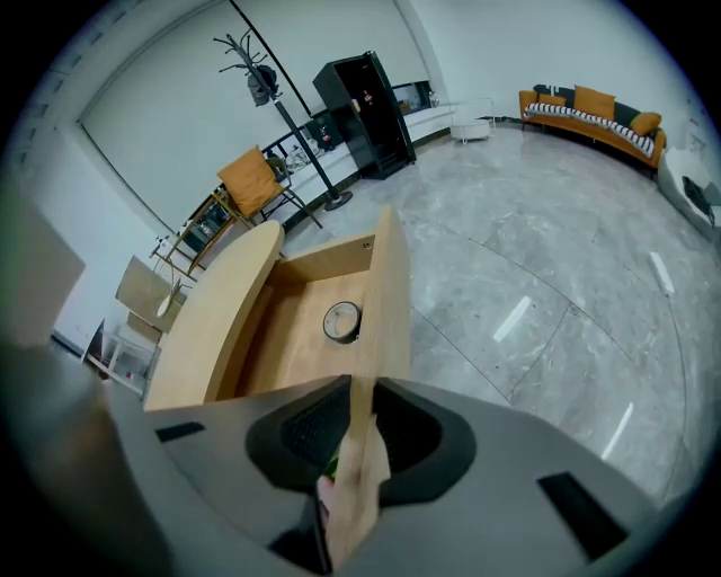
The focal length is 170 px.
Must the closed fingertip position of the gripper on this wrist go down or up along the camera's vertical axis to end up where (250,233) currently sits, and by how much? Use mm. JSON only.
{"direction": "up", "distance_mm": 213}

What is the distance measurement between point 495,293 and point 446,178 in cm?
97.3

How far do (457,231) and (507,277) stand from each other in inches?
12.50

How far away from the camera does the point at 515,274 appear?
19.58 inches

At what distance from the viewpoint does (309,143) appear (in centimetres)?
125.2

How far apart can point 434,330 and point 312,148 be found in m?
1.823

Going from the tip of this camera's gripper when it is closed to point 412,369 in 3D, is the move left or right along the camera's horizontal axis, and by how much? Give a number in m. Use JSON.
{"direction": "right", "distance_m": 0.157}

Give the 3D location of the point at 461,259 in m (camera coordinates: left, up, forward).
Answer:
(-0.391, 0.134, 0.624)

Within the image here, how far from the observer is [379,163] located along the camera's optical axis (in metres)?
1.253

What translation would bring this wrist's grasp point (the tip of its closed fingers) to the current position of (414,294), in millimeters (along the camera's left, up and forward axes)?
(-196, 47, 522)

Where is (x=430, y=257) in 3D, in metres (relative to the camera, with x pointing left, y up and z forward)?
(-0.285, 0.152, 0.690)

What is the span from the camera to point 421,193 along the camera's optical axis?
3.311 feet

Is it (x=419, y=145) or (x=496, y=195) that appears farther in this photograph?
(x=419, y=145)

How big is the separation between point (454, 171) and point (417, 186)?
0.332m

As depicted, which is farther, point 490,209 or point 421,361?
point 490,209

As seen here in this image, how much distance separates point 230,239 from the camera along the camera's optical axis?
132.1 centimetres

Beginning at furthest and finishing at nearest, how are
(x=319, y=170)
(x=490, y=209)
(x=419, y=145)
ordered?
(x=419, y=145)
(x=319, y=170)
(x=490, y=209)

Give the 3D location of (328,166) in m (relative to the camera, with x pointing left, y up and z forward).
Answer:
(0.335, 1.194, 1.368)

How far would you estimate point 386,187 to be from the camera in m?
1.246

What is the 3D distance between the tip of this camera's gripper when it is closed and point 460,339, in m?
0.487

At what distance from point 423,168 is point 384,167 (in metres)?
0.341

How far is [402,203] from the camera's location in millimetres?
1016

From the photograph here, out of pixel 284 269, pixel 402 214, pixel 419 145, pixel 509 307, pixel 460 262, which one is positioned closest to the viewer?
pixel 284 269

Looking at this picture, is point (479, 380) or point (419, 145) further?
point (419, 145)

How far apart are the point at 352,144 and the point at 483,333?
5.682 feet

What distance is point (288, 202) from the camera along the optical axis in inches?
55.56

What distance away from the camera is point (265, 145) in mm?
1124
